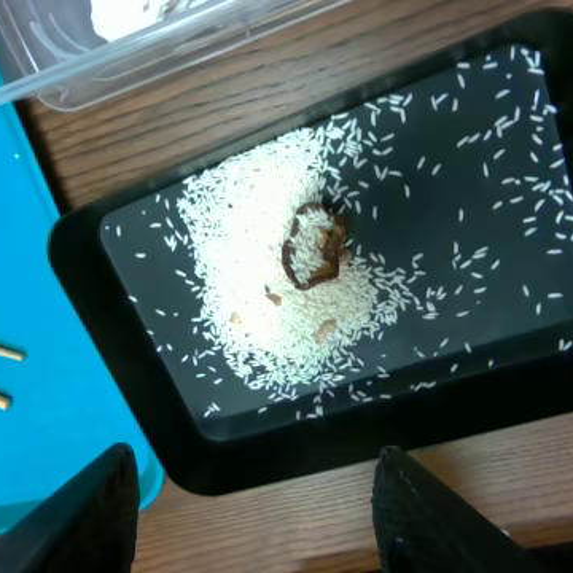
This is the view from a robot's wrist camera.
1. Along the gripper's pointing direction, how far is the fingertip plane from the black tray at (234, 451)?
A. 100 millimetres
B. 188 millimetres
B. 188 millimetres
2. Is the black tray left or right of the gripper, and by how much?
13 millimetres to the left
